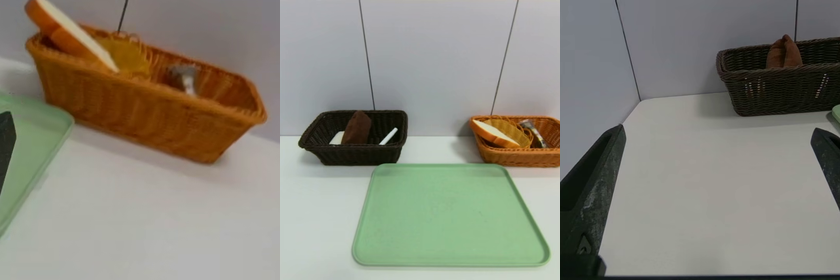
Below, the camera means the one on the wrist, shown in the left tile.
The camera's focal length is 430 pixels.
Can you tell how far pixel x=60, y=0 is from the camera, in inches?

25in

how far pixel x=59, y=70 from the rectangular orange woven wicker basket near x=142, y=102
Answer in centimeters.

10cm

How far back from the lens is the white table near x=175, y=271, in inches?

13in

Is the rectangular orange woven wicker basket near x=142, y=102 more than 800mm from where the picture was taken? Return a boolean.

False

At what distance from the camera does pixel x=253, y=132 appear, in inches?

27in

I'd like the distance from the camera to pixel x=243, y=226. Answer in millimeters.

431mm

